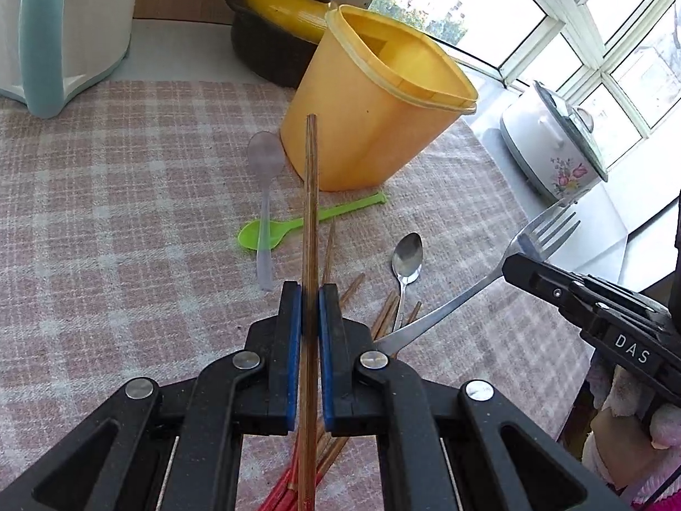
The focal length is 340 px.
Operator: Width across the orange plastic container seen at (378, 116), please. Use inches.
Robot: About 5.1 in.
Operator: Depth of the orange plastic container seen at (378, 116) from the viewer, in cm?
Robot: About 23.7 cm.
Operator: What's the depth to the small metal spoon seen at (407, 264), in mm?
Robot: About 322 mm.
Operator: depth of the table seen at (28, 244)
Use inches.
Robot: About 7.0 in.
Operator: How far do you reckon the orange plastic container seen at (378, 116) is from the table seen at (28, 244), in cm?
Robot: About 26.6 cm.
